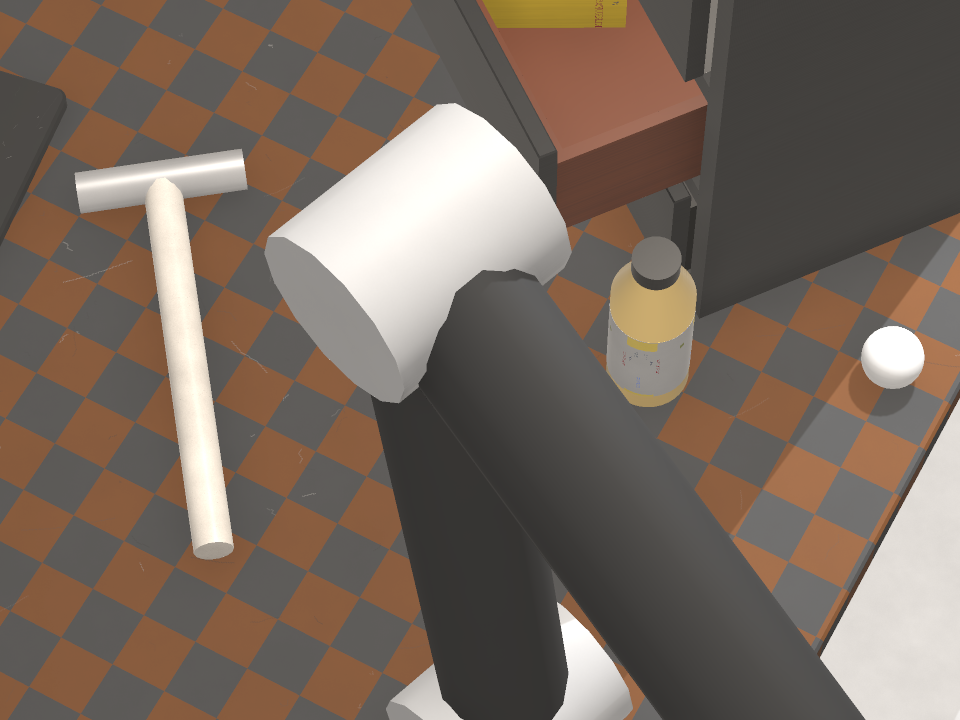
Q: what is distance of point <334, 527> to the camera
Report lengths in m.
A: 2.10
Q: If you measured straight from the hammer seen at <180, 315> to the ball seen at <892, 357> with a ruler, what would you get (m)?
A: 0.45
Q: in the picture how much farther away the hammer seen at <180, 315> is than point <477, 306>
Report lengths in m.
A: 0.64
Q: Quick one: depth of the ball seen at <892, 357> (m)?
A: 2.11
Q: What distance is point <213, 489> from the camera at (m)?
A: 2.09
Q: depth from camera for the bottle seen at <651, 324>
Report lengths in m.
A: 2.05
